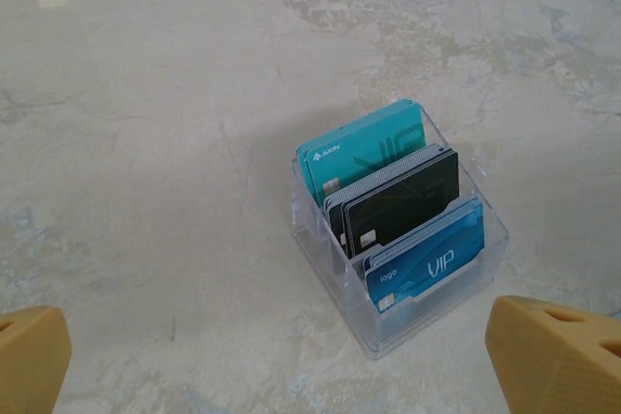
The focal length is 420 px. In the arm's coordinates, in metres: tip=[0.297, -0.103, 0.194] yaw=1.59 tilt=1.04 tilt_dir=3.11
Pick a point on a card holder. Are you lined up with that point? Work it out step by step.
Card holder: at (407, 313)
Spot straight below the gripper: (245, 393)
Offset right in the image: about 0.091 m
Offset up in the image: about 0.039 m
Image right, in the arm's axes = (cos(yaw), sin(yaw)) = (cos(1.59), sin(1.59)) = (-0.019, 1.000)
Image up, in the arm's axes = (-sin(yaw), cos(yaw)) = (-1.000, -0.019)
Move = offset right * image right + offset up * image up = 0.091 * (-0.019, 1.000) + 0.039 * (-1.000, -0.019) = (-0.041, 0.090) m
New position = tip + move = (0.297, -0.103) + (-0.041, 0.090) = (0.256, -0.013) m
Length of the move = sqrt((-0.041)^2 + 0.090^2) = 0.099 m
Lined up (within 0.02 m)? 0.099 >= 0.02, so no
